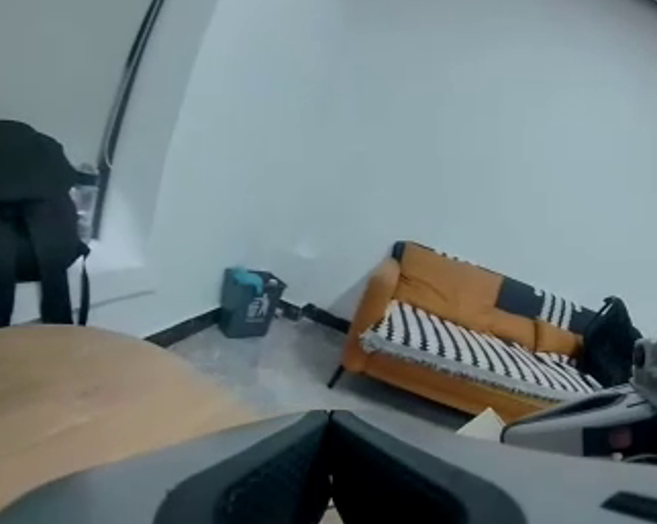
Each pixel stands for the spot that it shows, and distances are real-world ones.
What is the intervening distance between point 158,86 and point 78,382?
0.856 meters

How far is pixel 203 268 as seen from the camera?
117.5cm

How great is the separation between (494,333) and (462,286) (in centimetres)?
26.9

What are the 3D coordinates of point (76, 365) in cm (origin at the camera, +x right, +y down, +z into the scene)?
(-31.4, 13.0, 31.1)

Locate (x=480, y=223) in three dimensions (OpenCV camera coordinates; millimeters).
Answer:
(812, -207, 1553)

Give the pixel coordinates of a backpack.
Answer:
(1,217)

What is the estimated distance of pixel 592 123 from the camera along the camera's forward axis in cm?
133.4

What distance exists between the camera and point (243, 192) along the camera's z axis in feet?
4.081

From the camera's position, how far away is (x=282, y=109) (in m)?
1.276

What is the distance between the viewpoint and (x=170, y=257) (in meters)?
0.965

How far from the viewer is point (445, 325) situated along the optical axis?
1255 millimetres

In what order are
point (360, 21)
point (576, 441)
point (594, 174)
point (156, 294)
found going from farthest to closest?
1. point (360, 21)
2. point (594, 174)
3. point (156, 294)
4. point (576, 441)

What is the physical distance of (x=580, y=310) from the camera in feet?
4.598

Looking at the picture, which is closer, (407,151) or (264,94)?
(264,94)

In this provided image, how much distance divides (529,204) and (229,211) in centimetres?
150.4

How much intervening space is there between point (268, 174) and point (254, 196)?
0.133 m

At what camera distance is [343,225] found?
1732 millimetres
